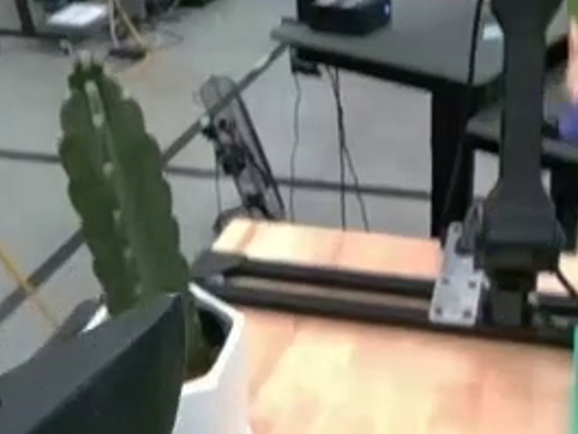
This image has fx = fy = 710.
What distance is the spot at pixel (422,400) from the camera at in metres?
0.69

The spot at pixel (38,223) from the spot at pixel (295,138), distance in metres?
1.11

Next, the distance between the spot at pixel (524,384) and the spot at pixel (422,400). (Unit: metres)
0.11

